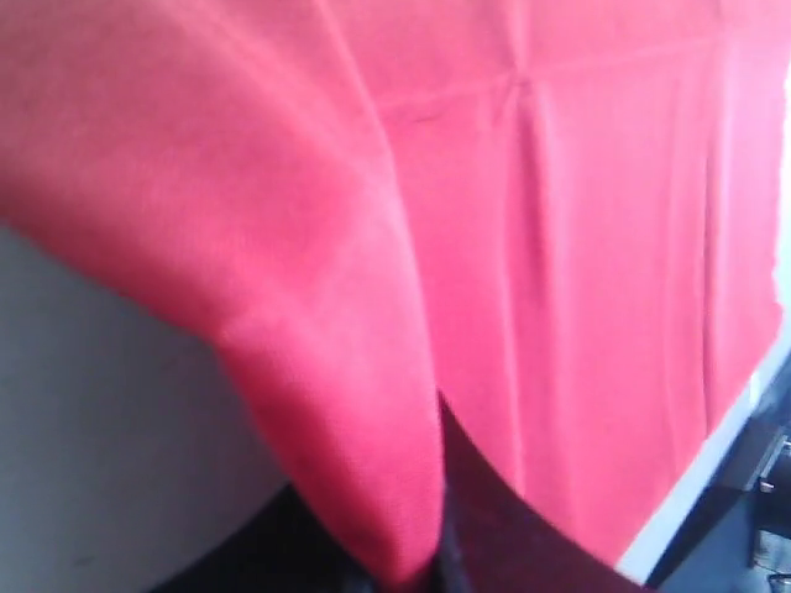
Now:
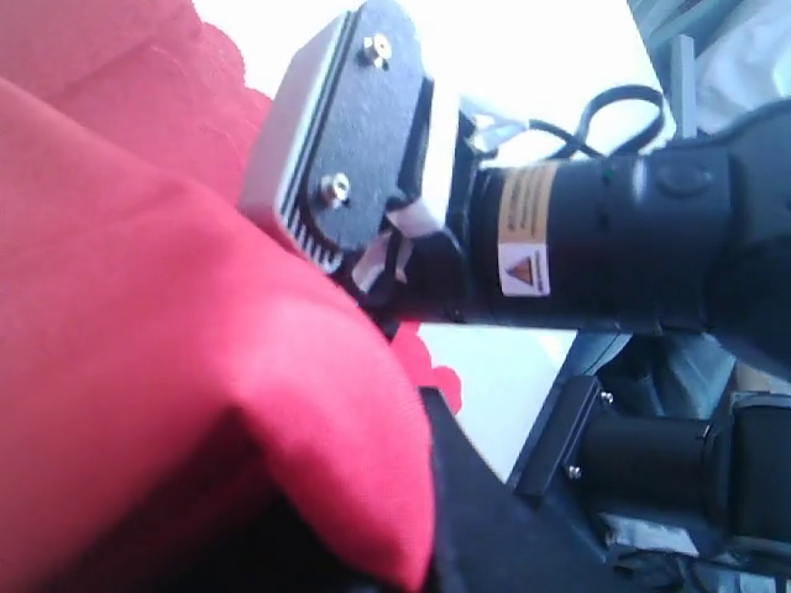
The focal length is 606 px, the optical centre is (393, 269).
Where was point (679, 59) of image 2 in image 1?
out of view
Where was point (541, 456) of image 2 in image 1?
[738, 466]
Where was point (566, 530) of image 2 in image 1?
[737, 534]
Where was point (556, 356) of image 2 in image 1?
[750, 398]
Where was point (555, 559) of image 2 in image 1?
on the gripper
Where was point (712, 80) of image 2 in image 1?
out of view
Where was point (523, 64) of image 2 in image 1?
out of view
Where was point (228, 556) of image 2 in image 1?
on the gripper
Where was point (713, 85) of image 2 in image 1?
out of view
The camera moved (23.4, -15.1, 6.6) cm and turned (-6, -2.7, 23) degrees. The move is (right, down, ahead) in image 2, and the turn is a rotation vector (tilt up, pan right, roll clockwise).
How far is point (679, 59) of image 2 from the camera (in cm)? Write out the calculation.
Match in image 1: out of view, so can't triangulate
Depth by eye: about 99.3 cm
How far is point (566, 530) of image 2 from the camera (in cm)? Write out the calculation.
Match in image 1: (737, 534)
Lens distortion: small
With the camera's turn undone = (737, 534) rotated by (6, 2.7, -23) degrees = (830, 311)
Shift in x = 830 - 566 = 264 px
Pixels from centre = 830 - 393 = 437 px
Depth = (focal length * move right - pixels from centre * move ahead) / shift = (606 * 23.4 - 437 * 6.6) / 264 = (14180.4 - 2884.2) / 264 = 11296.2 / 264 = 42.8 cm
